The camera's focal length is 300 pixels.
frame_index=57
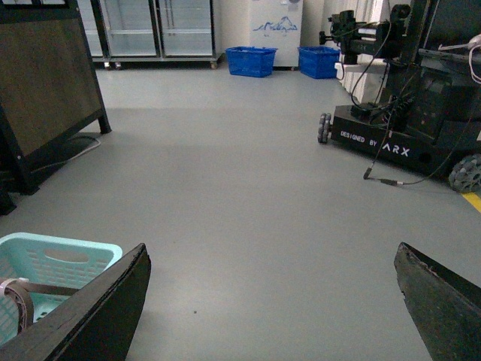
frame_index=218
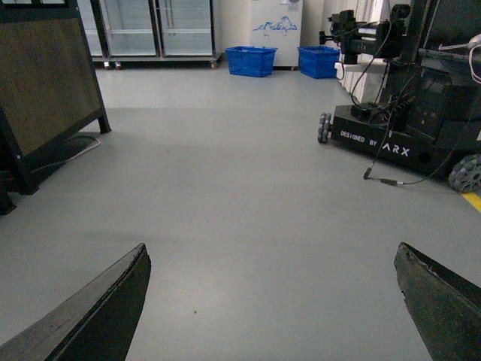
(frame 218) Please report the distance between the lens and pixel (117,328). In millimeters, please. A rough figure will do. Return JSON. {"value_mm": 79}
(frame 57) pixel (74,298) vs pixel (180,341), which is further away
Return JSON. {"value": "pixel (180,341)"}
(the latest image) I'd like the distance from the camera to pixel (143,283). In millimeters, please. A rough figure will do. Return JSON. {"value_mm": 93}
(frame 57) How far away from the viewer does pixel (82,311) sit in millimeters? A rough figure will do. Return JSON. {"value_mm": 67}
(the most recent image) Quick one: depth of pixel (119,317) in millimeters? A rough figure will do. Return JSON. {"value_mm": 79}
